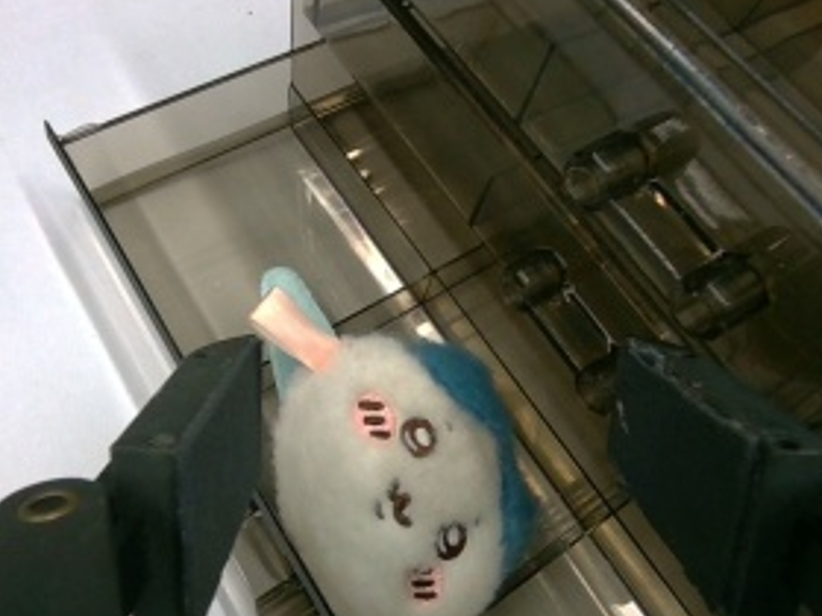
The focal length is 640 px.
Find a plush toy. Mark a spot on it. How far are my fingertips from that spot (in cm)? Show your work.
Where the fingertips would meet: pixel (434, 379), depth ≈ 11.2 cm
Plush toy: pixel (409, 482), depth ≈ 12.1 cm
Forward = object depth - fingertip depth = 12.1 - 11.2 = 0.9 cm
Right of the fingertips ≈ -0.4 cm
Down from the fingertips ≈ 2.0 cm
Distance = √(forward² + right² + down²) = √(0.9² + (-0.4)² + 2.0²) = 2.2 cm
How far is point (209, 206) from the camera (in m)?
0.186
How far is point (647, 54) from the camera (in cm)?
9.1
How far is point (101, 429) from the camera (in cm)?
15.7
